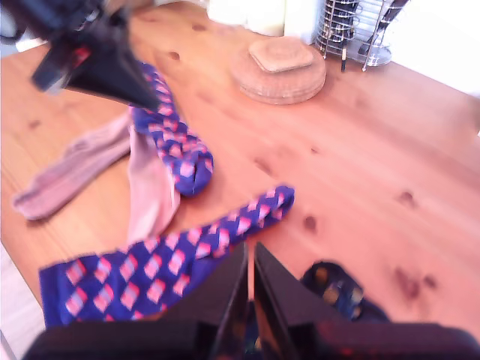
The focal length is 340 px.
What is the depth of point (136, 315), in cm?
33.6
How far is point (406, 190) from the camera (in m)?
0.486
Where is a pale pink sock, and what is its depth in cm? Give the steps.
Pixel: (154, 195)
Endpoints: (129, 184), (173, 185)
Size in pixels = √((173 - 129)² + (185 - 184)²) = 44 px
Real size ≈ 5.9 cm
Distance from the camera = focal length × real size / size in pixels = 340 × 5.9 / 44 = 45.6 cm
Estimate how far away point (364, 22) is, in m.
0.666
